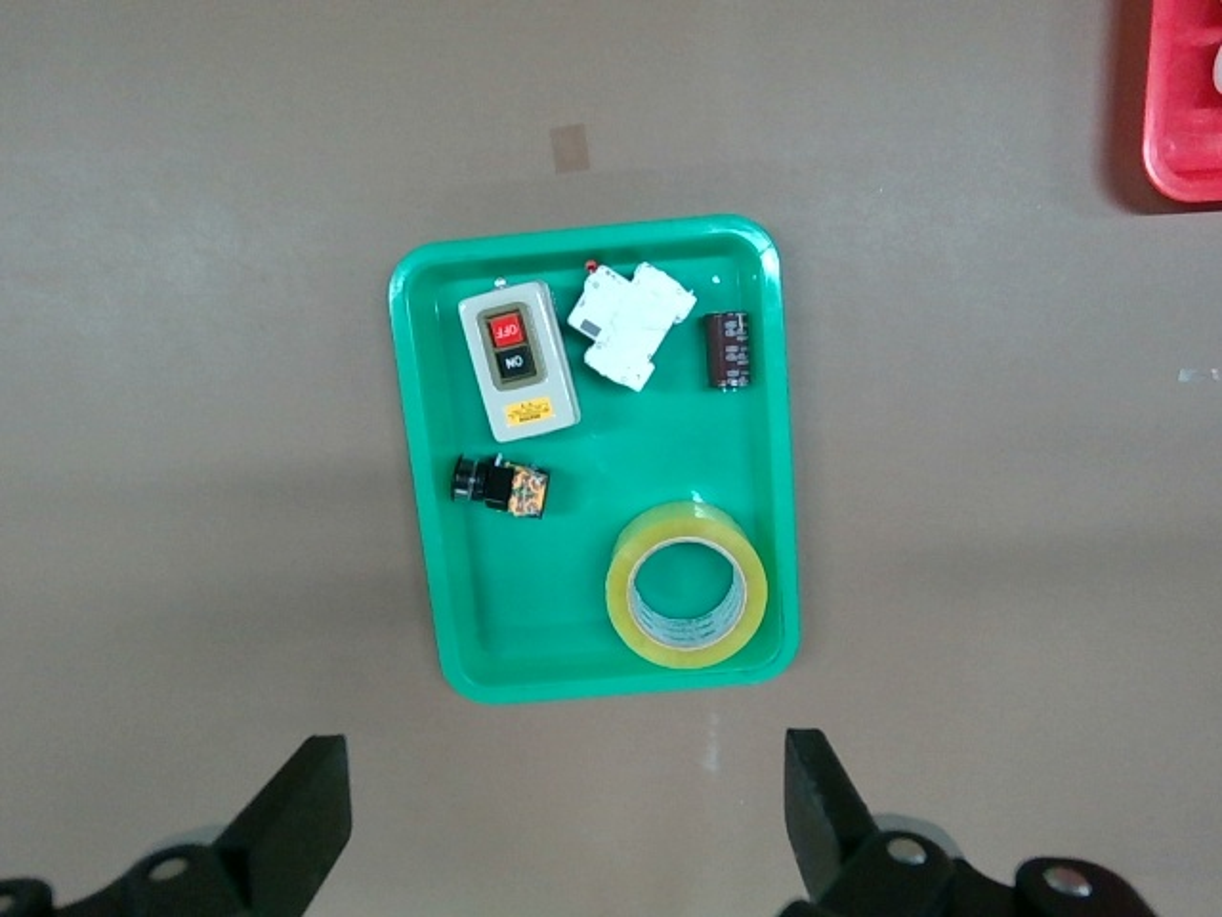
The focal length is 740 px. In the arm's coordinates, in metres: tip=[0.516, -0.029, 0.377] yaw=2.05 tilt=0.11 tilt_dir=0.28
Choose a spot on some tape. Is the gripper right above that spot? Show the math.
Tape: at (701, 640)
Spot straight below the gripper: (614, 448)
Error right in the image ≈ 0.061 m
Error up in the image ≈ -0.132 m
Image right, in the arm's axes = (cos(yaw), sin(yaw)) = (cos(2.05), sin(2.05)) = (-0.461, 0.887)
Image up, in the arm's axes = (-sin(yaw), cos(yaw)) = (-0.887, -0.461)
Move = error right × image right + error up × image up = 0.061 × (-0.461, 0.887) + (-0.132) × (-0.887, -0.461) = (0.089, 0.115) m
New position = tip + move = (0.516, -0.029) + (0.089, 0.115) = (0.605, 0.086) m
Length of the move = √(0.089² + 0.115²) = 0.145 m
Lined up (within 0.02 m)? 0.145 ≥ 0.02, so no
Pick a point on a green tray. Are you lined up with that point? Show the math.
Green tray: at (516, 583)
Spot straight below the gripper: (614, 448)
Error right in the image ≈ -0.075 m
Error up in the image ≈ -0.102 m
Image right, in the arm's axes = (cos(yaw), sin(yaw)) = (cos(2.05), sin(2.05)) = (-0.461, 0.887)
Image up, in the arm's axes = (-sin(yaw), cos(yaw)) = (-0.887, -0.461)
Move = error right × image right + error up × image up = -0.075 × (-0.461, 0.887) + (-0.102) × (-0.887, -0.461) = (0.125, -0.020) m
New position = tip + move = (0.516, -0.029) + (0.125, -0.020) = (0.641, -0.049) m
Length of the move = √(0.125² + (-0.020)²) = 0.127 m
Lined up (within 0.02 m)? 0.127 ≥ 0.02, so no
